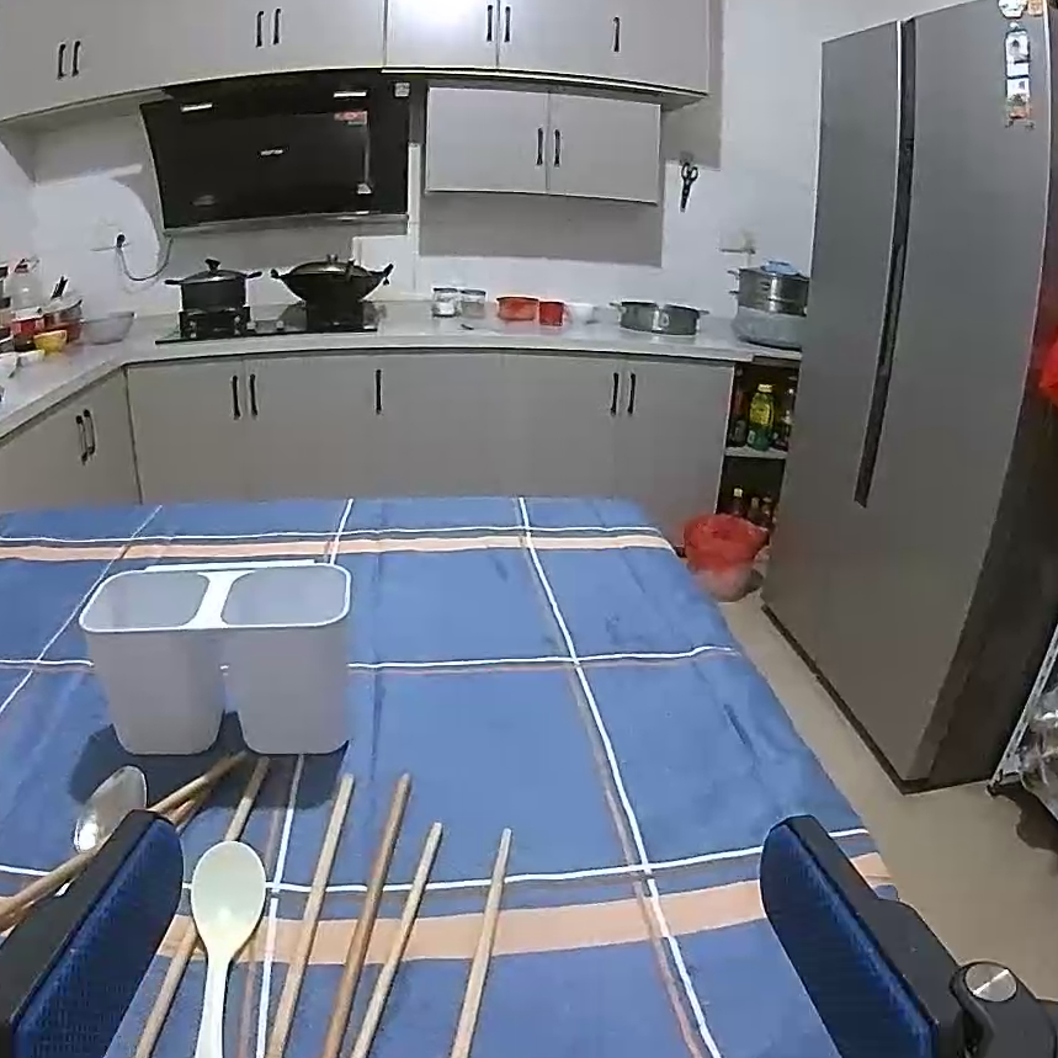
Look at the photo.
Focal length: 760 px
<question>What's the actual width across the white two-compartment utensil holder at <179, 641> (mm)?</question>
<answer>about 104mm</answer>
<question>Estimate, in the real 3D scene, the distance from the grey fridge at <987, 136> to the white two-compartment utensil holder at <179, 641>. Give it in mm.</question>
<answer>about 1621mm</answer>
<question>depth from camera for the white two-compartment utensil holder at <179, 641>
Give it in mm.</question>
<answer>about 386mm</answer>
